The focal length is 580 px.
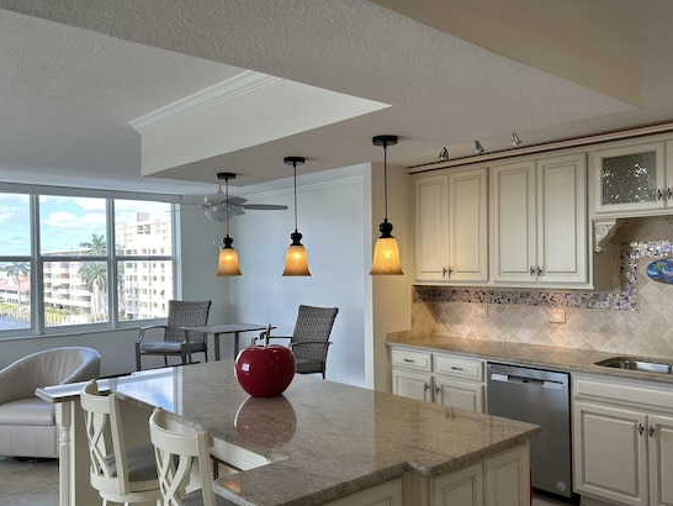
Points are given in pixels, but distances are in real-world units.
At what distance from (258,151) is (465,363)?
2.11 meters

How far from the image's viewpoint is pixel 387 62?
1770 mm

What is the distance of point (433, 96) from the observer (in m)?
2.14

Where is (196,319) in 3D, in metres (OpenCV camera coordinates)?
(-1.71, 0.81, 7.15)

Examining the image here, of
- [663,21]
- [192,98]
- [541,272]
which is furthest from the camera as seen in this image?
[541,272]

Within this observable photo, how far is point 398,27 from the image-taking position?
4.96 feet

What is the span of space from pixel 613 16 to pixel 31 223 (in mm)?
6361

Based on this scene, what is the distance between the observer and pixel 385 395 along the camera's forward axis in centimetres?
282

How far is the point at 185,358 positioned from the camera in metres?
6.59

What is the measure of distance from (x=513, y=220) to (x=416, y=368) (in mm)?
1307

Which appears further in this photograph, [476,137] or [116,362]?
[116,362]

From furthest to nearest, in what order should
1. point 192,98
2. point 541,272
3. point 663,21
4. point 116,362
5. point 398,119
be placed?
point 116,362
point 541,272
point 192,98
point 398,119
point 663,21

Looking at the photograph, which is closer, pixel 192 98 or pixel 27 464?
pixel 192 98

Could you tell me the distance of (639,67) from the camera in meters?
2.26

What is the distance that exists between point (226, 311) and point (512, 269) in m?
5.08

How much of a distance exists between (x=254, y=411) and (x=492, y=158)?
2654mm

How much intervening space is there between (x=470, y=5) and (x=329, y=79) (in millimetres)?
514

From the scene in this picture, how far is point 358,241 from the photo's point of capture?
635 cm

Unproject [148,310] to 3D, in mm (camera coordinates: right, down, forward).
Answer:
(-2438, 745, 7580)

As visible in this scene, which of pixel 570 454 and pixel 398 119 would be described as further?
pixel 570 454

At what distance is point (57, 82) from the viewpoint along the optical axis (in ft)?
9.39

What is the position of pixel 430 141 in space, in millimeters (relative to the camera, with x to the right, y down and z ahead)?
(468, -553, 2903)

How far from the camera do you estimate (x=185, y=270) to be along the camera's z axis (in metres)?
7.84
